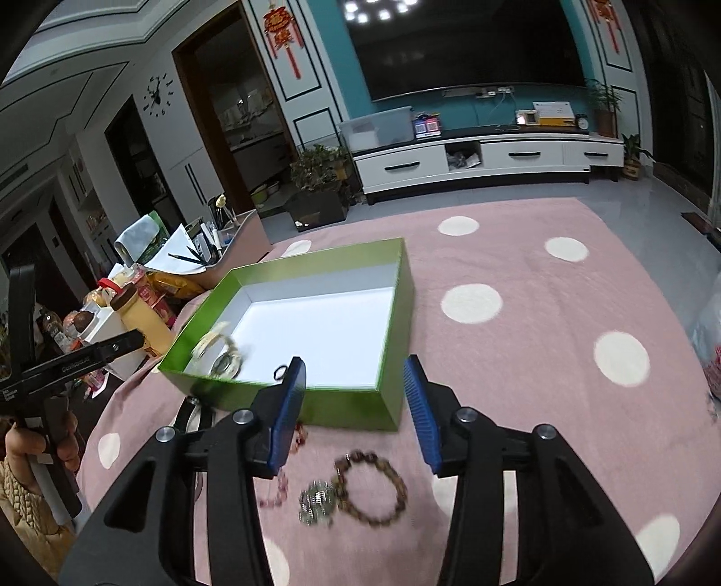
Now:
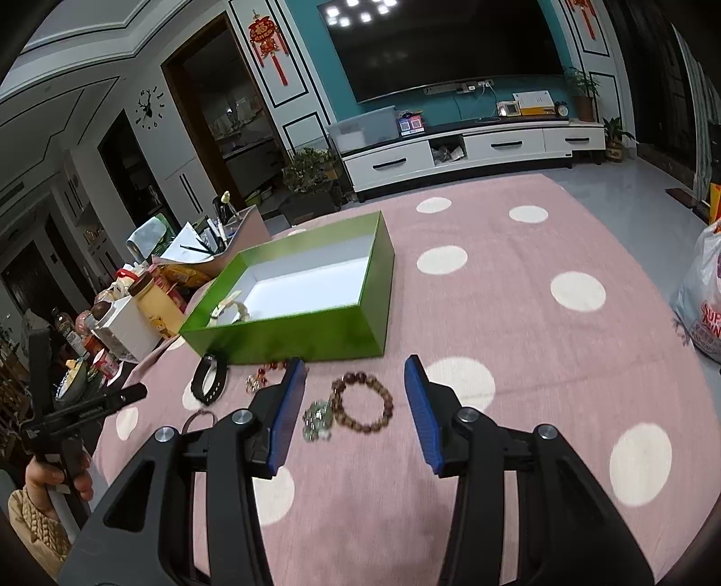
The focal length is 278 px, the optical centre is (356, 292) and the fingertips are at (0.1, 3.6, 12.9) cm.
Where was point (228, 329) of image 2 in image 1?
[211, 381]
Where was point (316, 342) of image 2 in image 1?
[316, 402]
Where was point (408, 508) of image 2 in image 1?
out of view
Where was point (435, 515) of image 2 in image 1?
out of view
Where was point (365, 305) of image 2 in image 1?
[384, 387]
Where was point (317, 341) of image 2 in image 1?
[317, 401]
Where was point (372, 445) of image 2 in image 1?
[380, 540]
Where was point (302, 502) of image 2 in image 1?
[298, 583]
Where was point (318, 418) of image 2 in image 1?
[317, 503]
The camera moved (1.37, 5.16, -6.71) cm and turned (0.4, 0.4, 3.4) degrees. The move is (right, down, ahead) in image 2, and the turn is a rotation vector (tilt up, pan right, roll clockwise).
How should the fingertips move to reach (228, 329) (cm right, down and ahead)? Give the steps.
In image 1: (211, 381)
Lens distortion: too large to triangulate
Estimated depth ~ 29.2 cm
Right of the camera ~ -14.6 cm
Down from the camera ~ 4.2 cm
From the fingertips = (right, down, depth) - fingertips = (-14.6, 4.2, 29.2) - (0.1, 3.6, 12.9) = (-14.7, 0.6, 16.3) cm
Would closing now pinch that exact spot? no
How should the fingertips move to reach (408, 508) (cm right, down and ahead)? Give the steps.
In image 1: out of view, so can't triangulate
Estimated depth ~ 15.3 cm
Right of the camera ~ 3.7 cm
Down from the camera ~ 15.6 cm
From the fingertips = (right, down, depth) - fingertips = (3.7, 15.6, 15.3) - (0.1, 3.6, 12.9) = (3.6, 12.0, 2.4) cm
Would closing now pinch that exact spot? no
